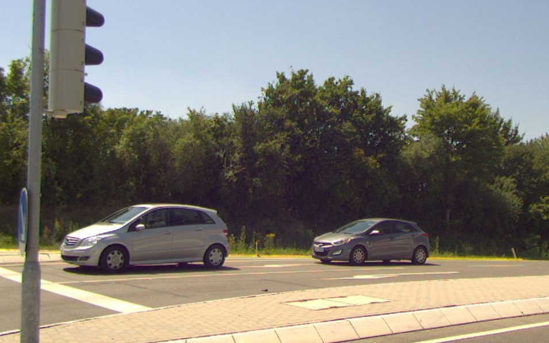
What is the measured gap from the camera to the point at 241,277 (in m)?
11.5

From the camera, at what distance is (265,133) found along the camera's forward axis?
117 ft

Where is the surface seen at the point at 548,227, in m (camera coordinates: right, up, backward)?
(21.56, -4.23, -44.00)

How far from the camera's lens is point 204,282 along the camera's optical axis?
35.9ft

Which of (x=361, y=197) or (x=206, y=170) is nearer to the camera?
(x=206, y=170)

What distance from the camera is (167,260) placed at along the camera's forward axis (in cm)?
1523

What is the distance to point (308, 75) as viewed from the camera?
3900cm

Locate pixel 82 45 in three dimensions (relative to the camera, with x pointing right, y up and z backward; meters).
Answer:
(-1.85, 1.17, -5.52)

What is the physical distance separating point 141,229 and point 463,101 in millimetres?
29488

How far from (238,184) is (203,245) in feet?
62.5

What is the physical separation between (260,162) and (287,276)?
21753 millimetres

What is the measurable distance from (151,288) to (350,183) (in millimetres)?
29924

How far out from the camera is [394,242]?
59.4ft

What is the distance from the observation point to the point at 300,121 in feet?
116

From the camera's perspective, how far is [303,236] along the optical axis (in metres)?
32.1

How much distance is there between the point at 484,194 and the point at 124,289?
115 feet

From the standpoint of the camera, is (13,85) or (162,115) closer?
(13,85)

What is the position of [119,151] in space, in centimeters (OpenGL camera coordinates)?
(-885, 107, -3247)

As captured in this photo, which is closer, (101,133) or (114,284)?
(114,284)

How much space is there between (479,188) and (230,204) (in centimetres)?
1847

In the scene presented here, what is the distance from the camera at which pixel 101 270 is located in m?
12.6

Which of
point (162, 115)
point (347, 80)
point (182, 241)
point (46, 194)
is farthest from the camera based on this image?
point (347, 80)

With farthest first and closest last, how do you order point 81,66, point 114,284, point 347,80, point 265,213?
1. point 347,80
2. point 265,213
3. point 114,284
4. point 81,66
